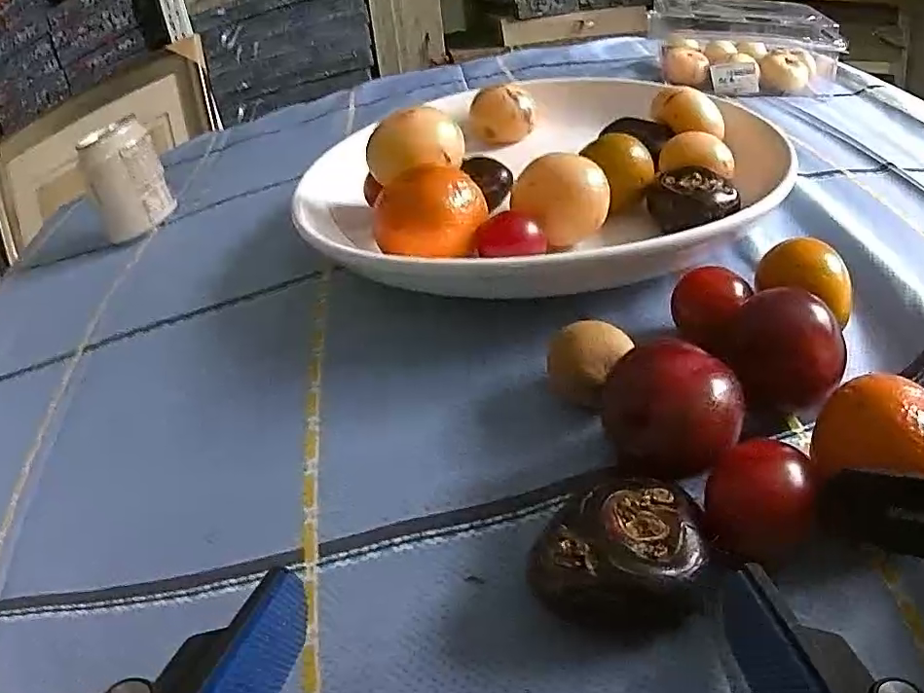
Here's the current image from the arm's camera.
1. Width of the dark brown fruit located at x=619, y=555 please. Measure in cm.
Just about 4 cm.
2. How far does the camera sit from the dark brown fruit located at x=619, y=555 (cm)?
13 cm.
